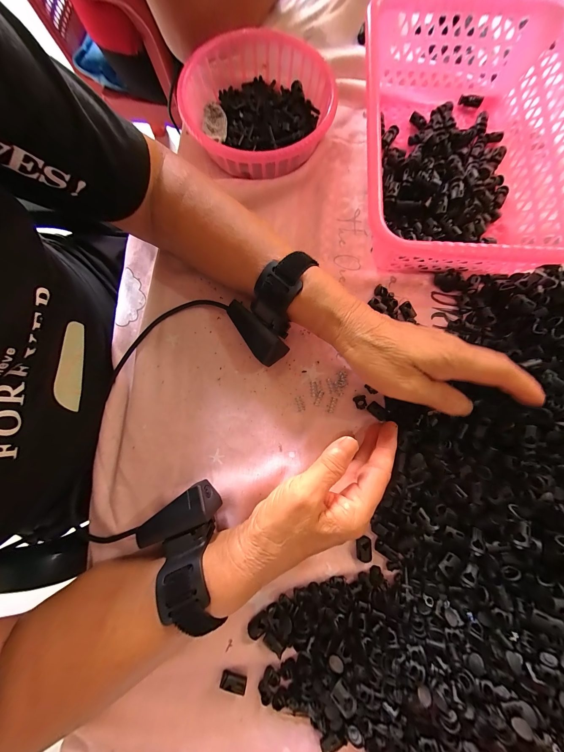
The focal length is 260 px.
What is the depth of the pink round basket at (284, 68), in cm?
29.9
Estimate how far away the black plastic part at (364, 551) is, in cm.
24.0
